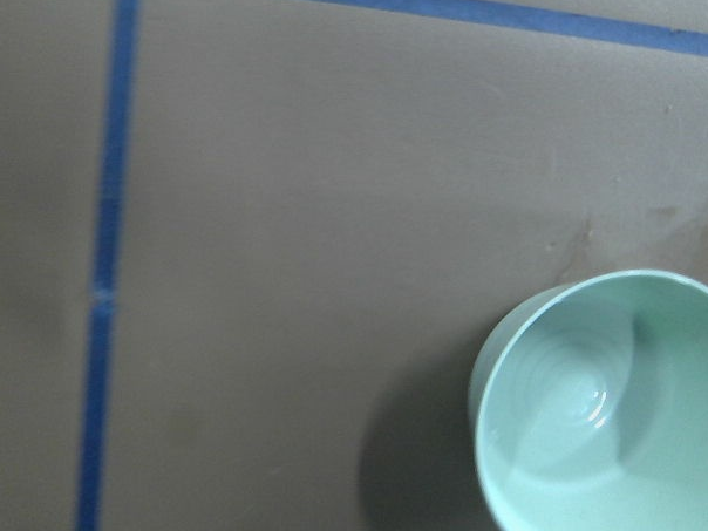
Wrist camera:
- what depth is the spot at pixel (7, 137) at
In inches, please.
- 8.3 in
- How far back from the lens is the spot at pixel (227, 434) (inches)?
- 9.1 in
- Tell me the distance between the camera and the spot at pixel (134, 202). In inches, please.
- 8.6 in
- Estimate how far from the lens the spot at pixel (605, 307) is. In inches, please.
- 9.2 in
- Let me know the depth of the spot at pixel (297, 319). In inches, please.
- 9.0 in
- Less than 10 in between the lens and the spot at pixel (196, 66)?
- yes
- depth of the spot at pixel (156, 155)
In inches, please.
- 8.5 in
